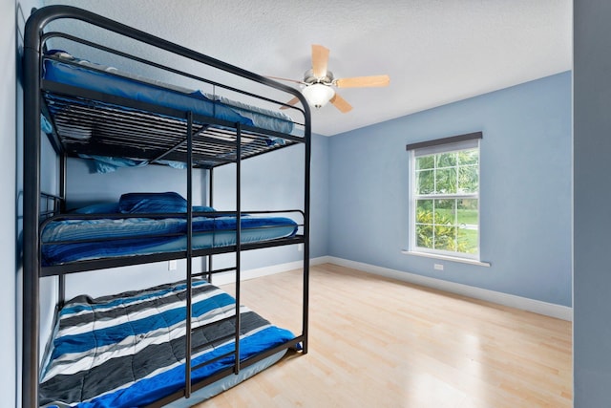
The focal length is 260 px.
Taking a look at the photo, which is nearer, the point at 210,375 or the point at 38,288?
the point at 38,288

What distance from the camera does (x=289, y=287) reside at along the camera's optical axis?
10.8 feet

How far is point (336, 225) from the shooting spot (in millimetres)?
4566

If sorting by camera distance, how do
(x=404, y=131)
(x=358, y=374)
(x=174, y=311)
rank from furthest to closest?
(x=404, y=131)
(x=174, y=311)
(x=358, y=374)

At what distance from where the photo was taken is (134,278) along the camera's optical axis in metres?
2.74

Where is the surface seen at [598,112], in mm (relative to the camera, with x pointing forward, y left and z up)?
(926, -1055, 330)

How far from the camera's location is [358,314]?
2.46 meters

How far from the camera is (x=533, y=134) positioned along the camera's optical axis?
8.34 ft

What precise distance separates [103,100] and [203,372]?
1424 millimetres

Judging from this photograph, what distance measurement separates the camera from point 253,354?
5.32 feet

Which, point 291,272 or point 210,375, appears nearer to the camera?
point 210,375

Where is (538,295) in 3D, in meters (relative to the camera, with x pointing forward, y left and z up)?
(2.51, -2.28, -0.89)

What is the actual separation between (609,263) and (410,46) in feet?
5.84

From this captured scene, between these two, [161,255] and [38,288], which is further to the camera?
[161,255]

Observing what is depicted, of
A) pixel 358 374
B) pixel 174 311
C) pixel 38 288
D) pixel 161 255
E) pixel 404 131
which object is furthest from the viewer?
pixel 404 131

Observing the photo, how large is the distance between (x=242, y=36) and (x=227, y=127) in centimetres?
86

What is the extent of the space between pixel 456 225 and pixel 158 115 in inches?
129

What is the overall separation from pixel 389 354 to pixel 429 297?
4.48ft

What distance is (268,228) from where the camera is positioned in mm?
1702

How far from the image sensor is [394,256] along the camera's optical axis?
3689 millimetres

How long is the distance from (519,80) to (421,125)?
106 centimetres

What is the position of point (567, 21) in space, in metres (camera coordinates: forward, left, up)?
(1.67, -1.71, 1.19)

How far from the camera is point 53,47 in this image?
1994 mm
